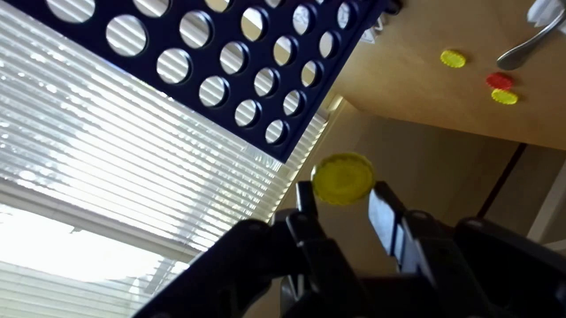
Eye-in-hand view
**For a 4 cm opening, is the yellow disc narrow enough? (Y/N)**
Y.

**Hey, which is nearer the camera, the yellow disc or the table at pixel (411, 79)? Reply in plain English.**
The yellow disc, I think.

